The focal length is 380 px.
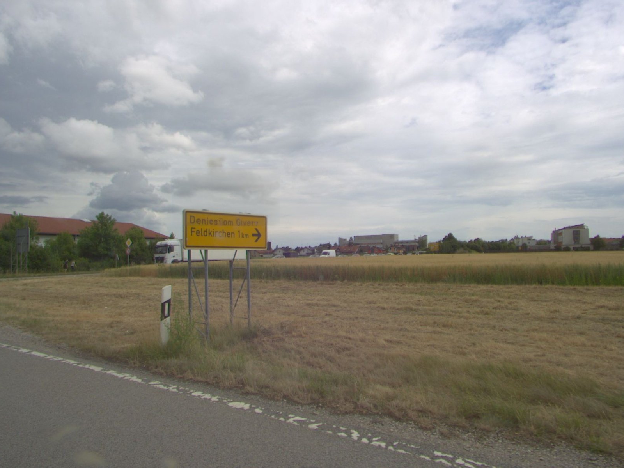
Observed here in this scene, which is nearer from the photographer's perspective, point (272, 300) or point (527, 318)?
point (527, 318)

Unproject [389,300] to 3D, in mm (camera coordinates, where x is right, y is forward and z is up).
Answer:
(2487, 12368, -2076)

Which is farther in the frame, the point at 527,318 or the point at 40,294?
the point at 40,294

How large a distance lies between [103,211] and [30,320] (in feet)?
171

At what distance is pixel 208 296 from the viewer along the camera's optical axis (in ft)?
49.3

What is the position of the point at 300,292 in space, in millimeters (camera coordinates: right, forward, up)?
(-488, 15849, -2324)

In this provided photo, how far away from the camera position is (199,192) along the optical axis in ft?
22.6

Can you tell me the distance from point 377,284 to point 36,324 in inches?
550

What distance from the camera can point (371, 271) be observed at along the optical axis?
21014 mm

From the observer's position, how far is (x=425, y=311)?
10.5 meters

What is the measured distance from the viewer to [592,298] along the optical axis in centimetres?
1191

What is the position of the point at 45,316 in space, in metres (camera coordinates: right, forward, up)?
(-6.82, 9.71, -2.05)

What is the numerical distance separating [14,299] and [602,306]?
19.2 m

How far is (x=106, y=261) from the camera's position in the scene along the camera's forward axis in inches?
2123

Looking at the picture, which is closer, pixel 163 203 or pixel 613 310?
pixel 163 203

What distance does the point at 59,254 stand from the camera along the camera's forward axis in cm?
4948

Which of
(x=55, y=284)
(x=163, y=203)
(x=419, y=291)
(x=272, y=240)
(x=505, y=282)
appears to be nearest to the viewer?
(x=163, y=203)

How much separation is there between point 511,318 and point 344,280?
12.8m

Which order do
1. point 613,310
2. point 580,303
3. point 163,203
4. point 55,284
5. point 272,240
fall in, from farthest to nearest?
point 55,284, point 580,303, point 613,310, point 272,240, point 163,203

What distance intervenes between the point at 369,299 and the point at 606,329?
642 centimetres

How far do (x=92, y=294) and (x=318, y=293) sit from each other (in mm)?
9367

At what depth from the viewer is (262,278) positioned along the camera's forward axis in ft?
77.2

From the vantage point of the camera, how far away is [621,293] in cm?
1383
